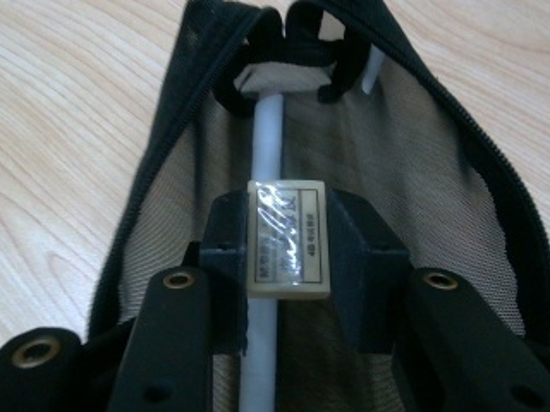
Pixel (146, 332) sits 6 cm from the camera.
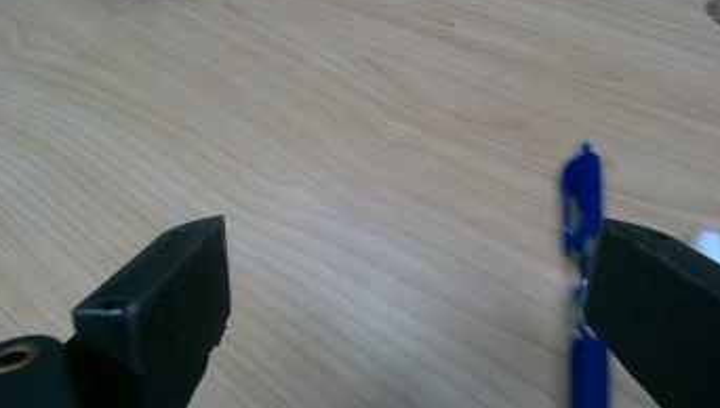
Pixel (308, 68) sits 26 cm from the camera.
